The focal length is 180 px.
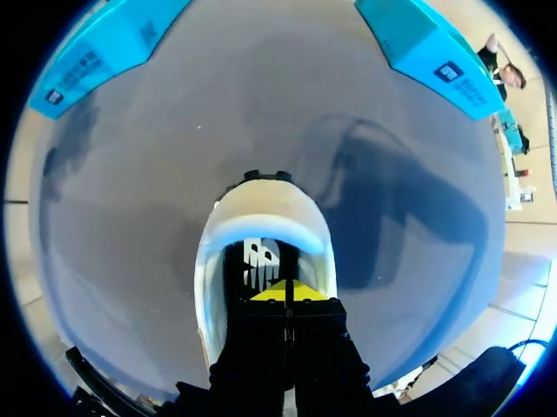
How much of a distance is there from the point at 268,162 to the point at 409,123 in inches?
8.72

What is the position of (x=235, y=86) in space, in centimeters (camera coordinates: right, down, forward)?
(-6.4, -14.8, 16.8)

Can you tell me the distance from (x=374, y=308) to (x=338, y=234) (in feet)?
0.400

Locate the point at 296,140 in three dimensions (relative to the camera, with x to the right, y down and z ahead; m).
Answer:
(0.006, -0.077, 0.181)

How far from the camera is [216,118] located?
0.166 metres

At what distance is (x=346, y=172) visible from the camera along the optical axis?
19.1 centimetres

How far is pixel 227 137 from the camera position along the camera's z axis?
169 mm

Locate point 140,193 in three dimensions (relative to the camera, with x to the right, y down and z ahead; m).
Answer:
(-0.167, -0.023, 0.152)

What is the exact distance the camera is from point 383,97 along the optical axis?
0.661 ft

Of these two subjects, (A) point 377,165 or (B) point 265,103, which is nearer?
(B) point 265,103

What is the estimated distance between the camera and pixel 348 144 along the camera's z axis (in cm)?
19.1

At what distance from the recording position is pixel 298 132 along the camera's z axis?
0.181 metres

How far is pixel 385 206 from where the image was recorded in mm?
200

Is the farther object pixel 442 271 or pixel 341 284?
pixel 442 271

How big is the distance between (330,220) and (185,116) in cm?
19.8

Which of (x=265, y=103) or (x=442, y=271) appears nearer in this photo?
(x=265, y=103)

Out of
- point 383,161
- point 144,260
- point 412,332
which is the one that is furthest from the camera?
point 412,332

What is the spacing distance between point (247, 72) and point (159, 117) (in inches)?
4.68

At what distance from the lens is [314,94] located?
0.184m

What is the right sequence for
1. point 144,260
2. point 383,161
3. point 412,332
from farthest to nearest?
point 412,332
point 383,161
point 144,260

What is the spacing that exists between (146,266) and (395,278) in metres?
0.310

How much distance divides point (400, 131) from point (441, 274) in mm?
249

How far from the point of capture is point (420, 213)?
0.212 metres
